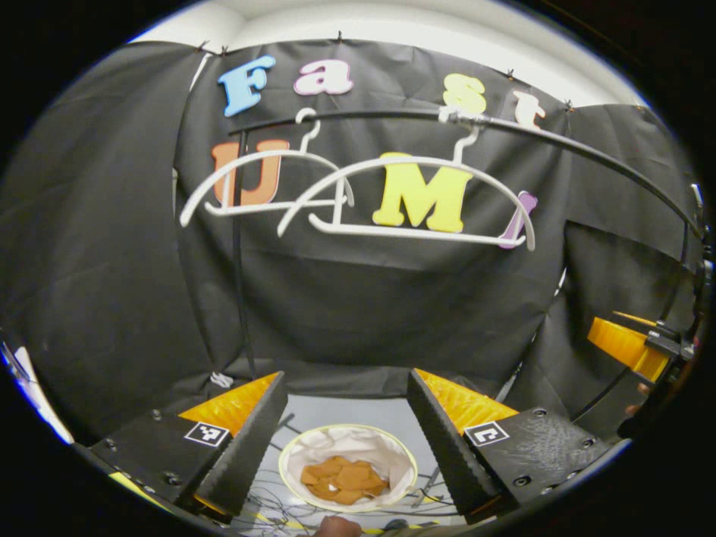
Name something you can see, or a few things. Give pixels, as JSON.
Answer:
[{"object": "round white laundry hamper", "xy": [397, 453]}, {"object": "orange-brown garment", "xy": [344, 479]}, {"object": "black rail", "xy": [549, 139]}]

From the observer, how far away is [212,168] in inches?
27.29

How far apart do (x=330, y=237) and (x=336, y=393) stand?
88.3cm

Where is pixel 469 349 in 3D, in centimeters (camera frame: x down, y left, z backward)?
(42.5, -52.3, -99.5)

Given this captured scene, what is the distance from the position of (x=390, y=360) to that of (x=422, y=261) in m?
0.549

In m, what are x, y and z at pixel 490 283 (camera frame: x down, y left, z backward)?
(0.064, -0.517, -0.847)

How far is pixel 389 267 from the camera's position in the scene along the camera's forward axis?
82.3 cm

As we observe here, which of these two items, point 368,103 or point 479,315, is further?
point 479,315

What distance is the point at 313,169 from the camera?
27.33 inches

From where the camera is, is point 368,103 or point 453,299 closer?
point 368,103

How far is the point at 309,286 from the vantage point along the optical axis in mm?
863

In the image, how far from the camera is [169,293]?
0.756 meters

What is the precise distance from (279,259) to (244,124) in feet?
1.867

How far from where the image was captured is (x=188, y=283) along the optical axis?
0.873m

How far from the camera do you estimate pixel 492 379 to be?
3.502 feet

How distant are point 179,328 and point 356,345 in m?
0.788

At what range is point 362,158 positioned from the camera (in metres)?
0.667

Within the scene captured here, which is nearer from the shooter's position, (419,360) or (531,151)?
(531,151)
